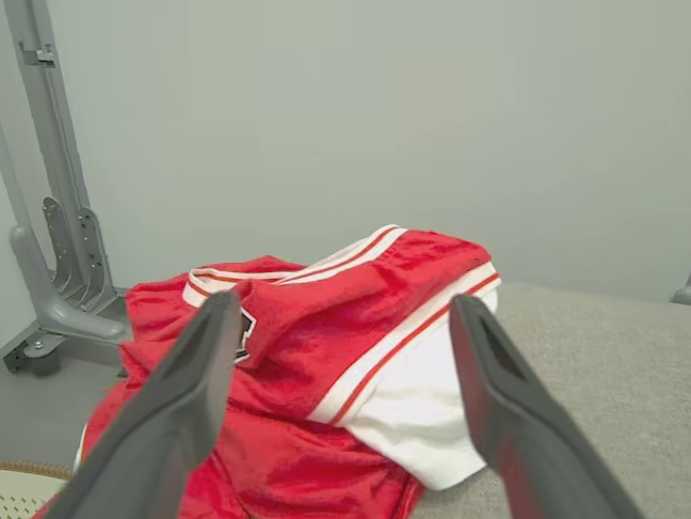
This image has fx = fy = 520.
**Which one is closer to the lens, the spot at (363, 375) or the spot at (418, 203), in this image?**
the spot at (363, 375)

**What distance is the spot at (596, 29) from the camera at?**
roughly 0.632 metres

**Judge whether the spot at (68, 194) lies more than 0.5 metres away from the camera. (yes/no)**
yes

